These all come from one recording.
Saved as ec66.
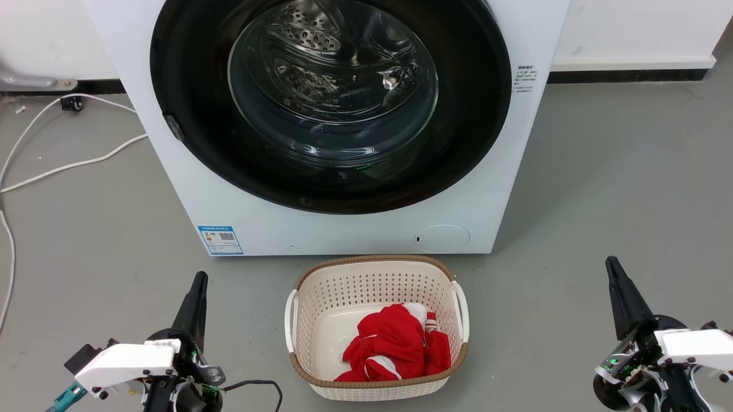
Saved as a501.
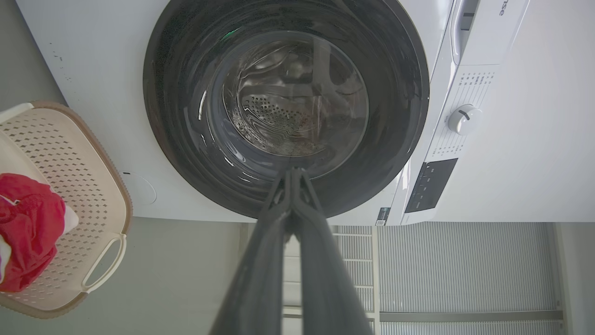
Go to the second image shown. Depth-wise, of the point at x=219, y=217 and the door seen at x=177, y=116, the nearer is the door seen at x=177, y=116.
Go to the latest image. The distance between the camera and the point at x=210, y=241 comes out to 1.24m.
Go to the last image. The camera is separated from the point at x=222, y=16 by 0.33m.
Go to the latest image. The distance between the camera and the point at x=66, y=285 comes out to 0.37m.
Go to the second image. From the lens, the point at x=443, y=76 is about 0.39m away.
